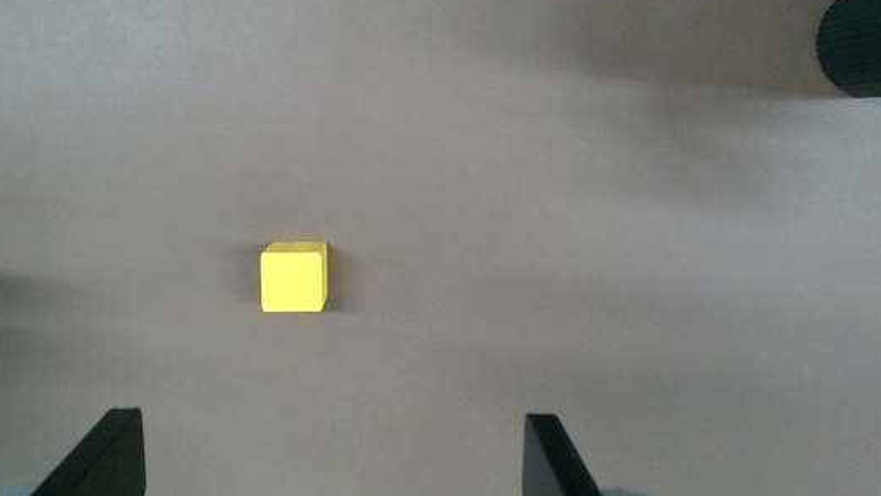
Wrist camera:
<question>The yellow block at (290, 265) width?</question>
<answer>0.053 metres or so.</answer>
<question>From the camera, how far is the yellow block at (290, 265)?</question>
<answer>It's roughly 0.523 metres from the lens.</answer>
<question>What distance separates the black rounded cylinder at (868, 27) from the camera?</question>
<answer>Depth: 0.470 metres.</answer>
